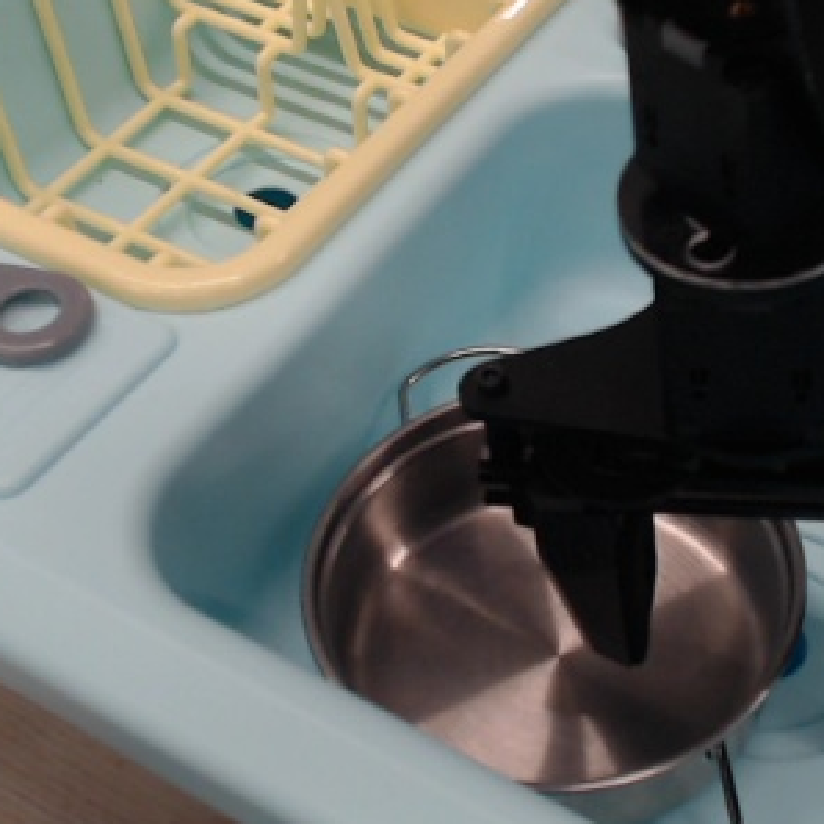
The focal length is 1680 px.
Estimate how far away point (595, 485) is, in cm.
29.5
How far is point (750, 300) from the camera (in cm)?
23.9
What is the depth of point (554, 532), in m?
0.294
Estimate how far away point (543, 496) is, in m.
0.291
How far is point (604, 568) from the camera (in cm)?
29.9
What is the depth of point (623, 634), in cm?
31.6
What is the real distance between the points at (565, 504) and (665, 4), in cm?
9.8
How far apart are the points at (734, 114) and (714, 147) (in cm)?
0.9
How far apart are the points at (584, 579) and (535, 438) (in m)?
0.028
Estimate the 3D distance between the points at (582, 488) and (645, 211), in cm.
6.2
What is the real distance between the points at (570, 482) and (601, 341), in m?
0.025
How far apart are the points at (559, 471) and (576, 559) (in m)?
0.017
